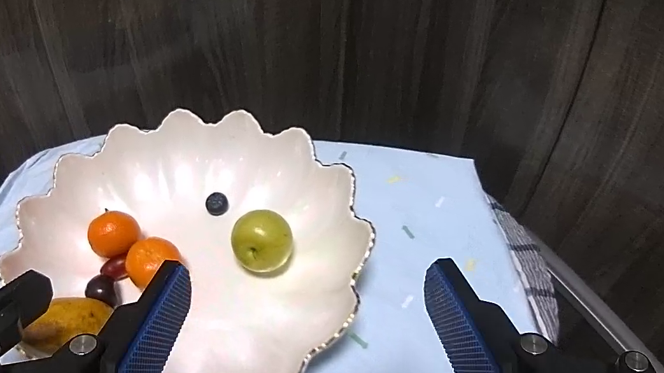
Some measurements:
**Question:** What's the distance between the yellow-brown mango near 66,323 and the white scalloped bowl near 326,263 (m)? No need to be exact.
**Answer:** 0.19 meters

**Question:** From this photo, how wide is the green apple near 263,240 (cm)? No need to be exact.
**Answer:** 5 centimeters

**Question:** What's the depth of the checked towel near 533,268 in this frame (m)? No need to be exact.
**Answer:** 0.30 meters

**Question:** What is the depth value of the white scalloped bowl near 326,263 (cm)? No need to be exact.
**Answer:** 29 centimeters

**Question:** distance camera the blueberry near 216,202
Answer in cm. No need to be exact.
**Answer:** 35 centimeters

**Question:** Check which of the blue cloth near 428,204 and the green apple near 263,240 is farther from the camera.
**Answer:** the blue cloth

